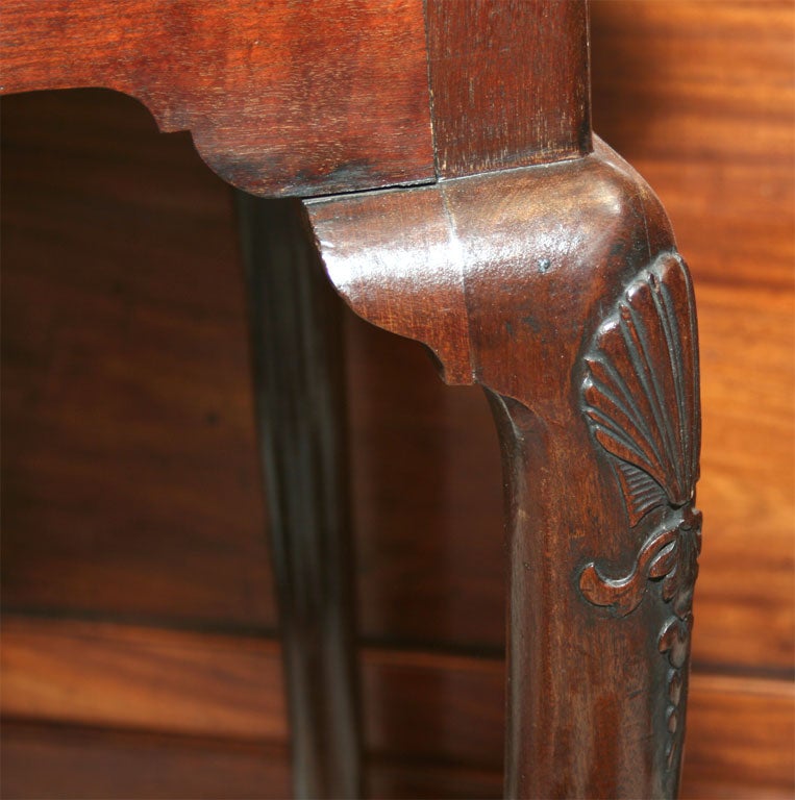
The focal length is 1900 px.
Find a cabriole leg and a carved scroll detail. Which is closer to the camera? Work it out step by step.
Cabriole leg: pixel (306, 489), depth ≈ 101.5 cm
Carved scroll detail: pixel (650, 453), depth ≈ 62.2 cm
Depths: 62.2 < 101.5
Answer: carved scroll detail
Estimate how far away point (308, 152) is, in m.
0.594
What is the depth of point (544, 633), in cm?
63.7
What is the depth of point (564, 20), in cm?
59.6
